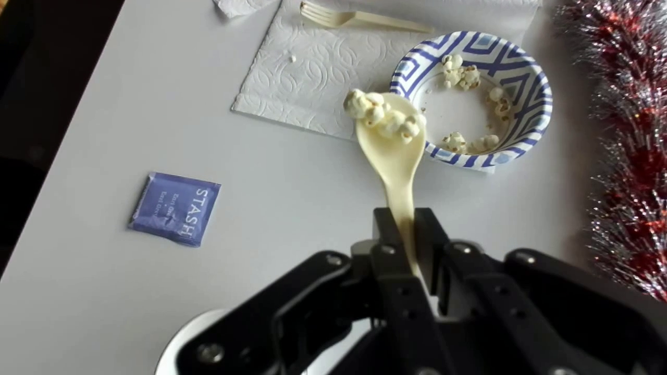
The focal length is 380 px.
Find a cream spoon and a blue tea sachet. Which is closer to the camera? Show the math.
Cream spoon: at (398, 161), depth ≈ 17.6 cm
Blue tea sachet: at (174, 208), depth ≈ 37.1 cm
Comparison: 17.6 < 37.1
Answer: cream spoon
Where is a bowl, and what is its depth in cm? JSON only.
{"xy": [541, 104], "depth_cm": 34.9}
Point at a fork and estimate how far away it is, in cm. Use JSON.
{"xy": [385, 21], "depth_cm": 43.1}
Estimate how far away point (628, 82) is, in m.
0.35
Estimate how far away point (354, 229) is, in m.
0.36
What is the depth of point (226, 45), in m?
0.44
